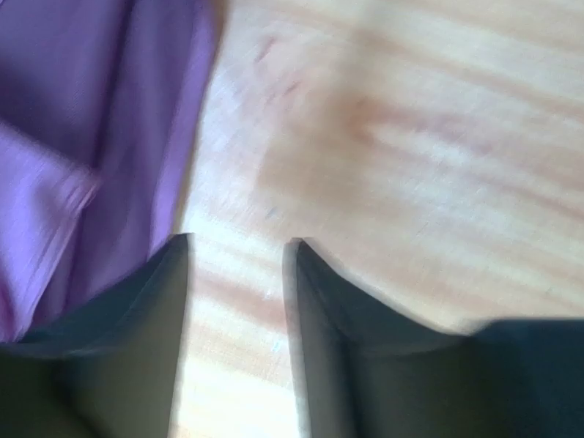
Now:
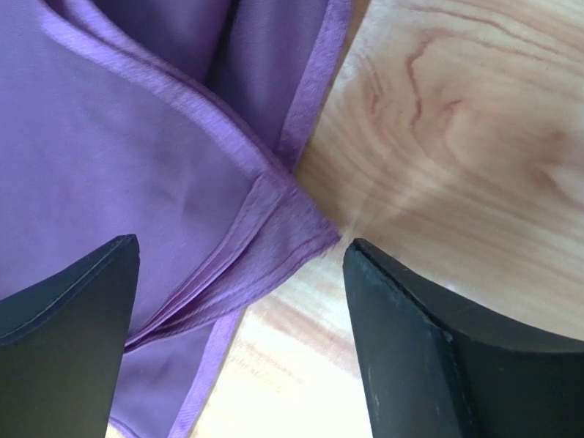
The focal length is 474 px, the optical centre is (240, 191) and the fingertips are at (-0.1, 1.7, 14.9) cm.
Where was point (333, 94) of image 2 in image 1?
[208, 97]
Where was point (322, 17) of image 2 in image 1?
[191, 45]
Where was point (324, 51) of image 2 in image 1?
[196, 70]
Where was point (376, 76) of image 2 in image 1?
[236, 76]
